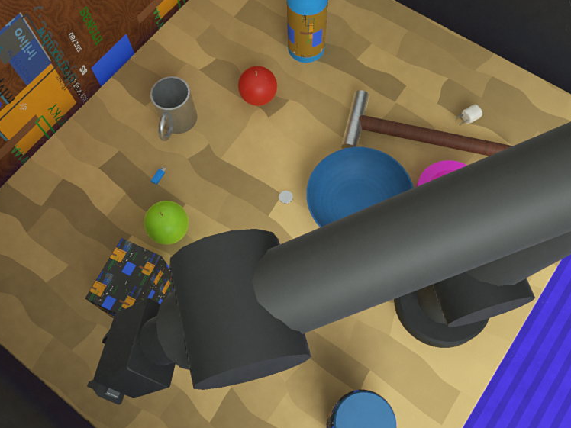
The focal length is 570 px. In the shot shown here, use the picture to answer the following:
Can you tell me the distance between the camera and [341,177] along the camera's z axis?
96.0 cm

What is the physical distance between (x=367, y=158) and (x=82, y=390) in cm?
57.3

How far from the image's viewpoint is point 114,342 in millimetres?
608

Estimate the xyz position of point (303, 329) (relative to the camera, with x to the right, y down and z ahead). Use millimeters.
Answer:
(16, 100, 498)

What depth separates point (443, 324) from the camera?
837mm

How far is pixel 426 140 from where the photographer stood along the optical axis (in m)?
0.975

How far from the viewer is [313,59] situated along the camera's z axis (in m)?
1.054

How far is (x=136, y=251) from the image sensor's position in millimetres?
762

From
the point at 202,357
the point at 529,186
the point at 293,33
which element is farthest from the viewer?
the point at 293,33

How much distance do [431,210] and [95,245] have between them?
0.641 meters

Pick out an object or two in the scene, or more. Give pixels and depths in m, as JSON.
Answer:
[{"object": "box", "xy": [130, 278], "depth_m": 0.748}, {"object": "mug", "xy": [171, 98], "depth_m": 1.012}, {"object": "bowl", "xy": [353, 183], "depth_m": 0.960}, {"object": "hammer", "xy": [409, 131], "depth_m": 0.973}]

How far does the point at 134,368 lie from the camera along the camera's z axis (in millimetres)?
568

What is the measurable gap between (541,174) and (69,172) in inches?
31.05

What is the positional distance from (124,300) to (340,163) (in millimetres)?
419

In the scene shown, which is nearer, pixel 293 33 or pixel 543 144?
pixel 543 144

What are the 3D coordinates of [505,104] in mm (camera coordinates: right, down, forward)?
(391, -195, 1018)

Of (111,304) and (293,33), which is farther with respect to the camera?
(293,33)

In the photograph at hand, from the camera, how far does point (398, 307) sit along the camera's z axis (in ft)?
2.796
